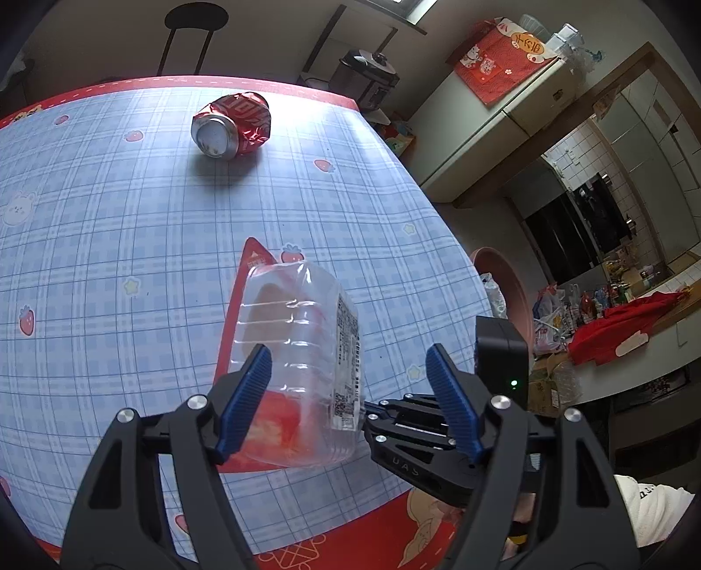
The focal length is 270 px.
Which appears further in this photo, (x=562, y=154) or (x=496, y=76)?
(x=562, y=154)

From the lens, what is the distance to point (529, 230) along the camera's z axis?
2.697m

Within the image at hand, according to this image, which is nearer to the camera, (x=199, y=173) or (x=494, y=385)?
(x=494, y=385)

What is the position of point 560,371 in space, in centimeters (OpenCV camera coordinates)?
(152.6, 65.5, 144.5)

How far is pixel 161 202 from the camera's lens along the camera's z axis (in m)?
0.218

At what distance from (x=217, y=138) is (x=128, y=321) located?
8.09 inches

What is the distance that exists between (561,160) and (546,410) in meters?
3.049

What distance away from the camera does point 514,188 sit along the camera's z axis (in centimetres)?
267.0

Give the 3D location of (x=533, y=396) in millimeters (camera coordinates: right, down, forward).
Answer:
(1298, 813, 1467)

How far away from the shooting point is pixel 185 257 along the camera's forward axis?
214 mm

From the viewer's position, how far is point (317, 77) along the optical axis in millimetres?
1088

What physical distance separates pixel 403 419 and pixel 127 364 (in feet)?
0.736

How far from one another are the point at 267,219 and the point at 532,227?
11.027 ft

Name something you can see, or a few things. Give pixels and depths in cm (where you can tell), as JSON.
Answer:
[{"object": "crushed red can", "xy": [231, 125], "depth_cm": 23.2}, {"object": "cluttered counter", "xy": [614, 316]}, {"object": "pink basin", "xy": [503, 285], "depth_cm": 59.7}, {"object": "stool", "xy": [192, 22]}, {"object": "cooker", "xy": [368, 74], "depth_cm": 86.9}, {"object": "blue plaid tablecloth", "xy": [131, 219], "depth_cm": 19.5}]

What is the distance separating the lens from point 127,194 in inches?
7.84

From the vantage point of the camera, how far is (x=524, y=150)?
1.417 metres

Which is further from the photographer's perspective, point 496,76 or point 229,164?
point 496,76

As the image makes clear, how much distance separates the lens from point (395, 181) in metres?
0.389
